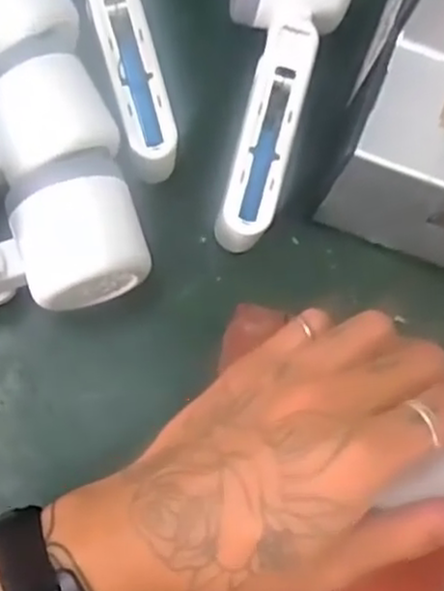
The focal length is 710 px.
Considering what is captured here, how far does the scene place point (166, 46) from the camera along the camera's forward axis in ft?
1.24

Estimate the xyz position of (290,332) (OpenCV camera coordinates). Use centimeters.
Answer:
(2.8, 1.6, 30.3)

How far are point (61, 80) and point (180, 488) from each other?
190 millimetres

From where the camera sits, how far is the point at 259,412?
0.873 feet

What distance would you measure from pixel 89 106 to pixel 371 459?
207mm

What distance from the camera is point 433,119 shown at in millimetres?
314

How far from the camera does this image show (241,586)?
0.819 feet

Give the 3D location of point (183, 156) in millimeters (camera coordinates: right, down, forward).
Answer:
(-20, -68, 376)

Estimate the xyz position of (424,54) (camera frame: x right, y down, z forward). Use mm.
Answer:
(80, -94, 319)

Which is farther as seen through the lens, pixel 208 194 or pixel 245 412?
pixel 208 194

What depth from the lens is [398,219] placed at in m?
0.34

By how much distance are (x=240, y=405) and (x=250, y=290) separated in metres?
0.11

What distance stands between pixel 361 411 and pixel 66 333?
16.0 centimetres

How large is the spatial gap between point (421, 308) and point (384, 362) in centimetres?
10.6

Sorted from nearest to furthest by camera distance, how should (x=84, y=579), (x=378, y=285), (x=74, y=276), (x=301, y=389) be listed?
(x=84, y=579), (x=301, y=389), (x=74, y=276), (x=378, y=285)

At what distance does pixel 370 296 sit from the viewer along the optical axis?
0.37 metres

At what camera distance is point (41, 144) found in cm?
32.8

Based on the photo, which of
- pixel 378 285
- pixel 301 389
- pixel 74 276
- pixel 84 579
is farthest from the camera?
pixel 378 285

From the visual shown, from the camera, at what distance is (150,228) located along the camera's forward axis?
14.47 inches

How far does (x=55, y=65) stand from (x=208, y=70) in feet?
0.28

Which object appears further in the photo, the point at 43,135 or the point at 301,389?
the point at 43,135

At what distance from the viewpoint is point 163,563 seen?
24.7cm
